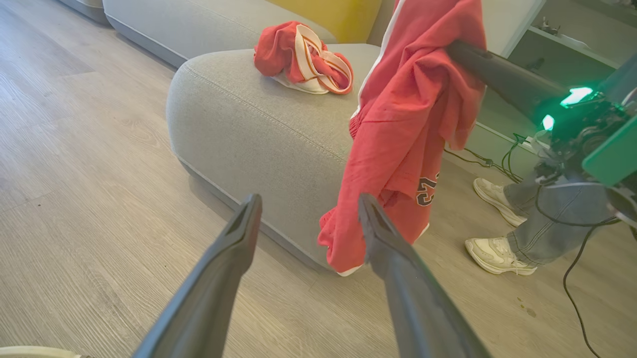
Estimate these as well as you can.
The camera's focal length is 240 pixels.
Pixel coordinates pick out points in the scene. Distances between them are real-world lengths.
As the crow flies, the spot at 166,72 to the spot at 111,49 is 34 centimeters.
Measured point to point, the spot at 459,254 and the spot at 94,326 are 94 centimeters apart.
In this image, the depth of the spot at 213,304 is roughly 6 centimeters.
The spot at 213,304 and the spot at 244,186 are 47 centimeters apart.
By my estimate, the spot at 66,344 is 37 centimeters from the camera.
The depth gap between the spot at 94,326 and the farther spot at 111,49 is 79 centimeters.
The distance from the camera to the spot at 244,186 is 51 centimeters.
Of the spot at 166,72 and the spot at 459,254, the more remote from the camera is the spot at 166,72.
